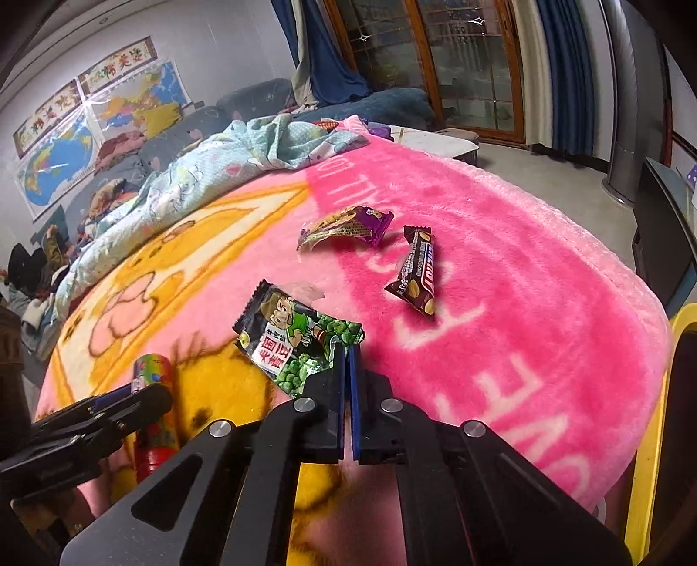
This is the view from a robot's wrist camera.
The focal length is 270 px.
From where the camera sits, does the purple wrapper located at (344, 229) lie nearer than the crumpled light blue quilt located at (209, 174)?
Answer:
yes
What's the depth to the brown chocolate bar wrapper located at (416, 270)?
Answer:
5.9 in
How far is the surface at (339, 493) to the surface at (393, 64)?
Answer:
110.5 in
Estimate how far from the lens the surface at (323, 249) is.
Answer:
8.6 in
